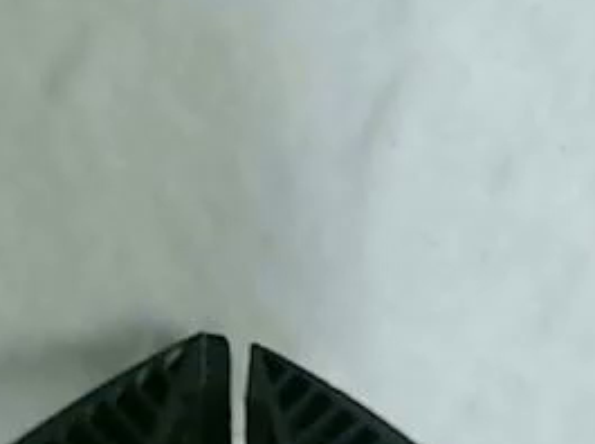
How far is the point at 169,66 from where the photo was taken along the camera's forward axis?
0.392ft

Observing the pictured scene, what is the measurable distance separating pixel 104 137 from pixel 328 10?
3.1 cm

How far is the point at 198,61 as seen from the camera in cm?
12.0

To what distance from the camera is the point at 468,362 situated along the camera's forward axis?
0.129 m

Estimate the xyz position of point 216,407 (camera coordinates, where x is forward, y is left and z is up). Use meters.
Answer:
(0.119, 0.010, -0.022)

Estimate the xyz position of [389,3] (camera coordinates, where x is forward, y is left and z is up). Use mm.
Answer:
(122, -11, 26)

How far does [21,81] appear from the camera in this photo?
0.385ft

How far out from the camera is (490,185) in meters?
0.127

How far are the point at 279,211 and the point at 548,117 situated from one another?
0.117ft

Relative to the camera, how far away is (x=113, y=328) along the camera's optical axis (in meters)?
0.122

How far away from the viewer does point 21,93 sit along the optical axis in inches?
4.63

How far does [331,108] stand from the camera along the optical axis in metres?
0.123

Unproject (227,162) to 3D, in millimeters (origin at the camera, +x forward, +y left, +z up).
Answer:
(122, 8, 7)

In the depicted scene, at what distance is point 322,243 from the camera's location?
125 millimetres

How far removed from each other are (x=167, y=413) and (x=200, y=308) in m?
0.017

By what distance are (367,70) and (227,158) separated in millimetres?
20

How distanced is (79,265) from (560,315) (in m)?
0.061

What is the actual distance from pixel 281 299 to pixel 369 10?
3.7cm
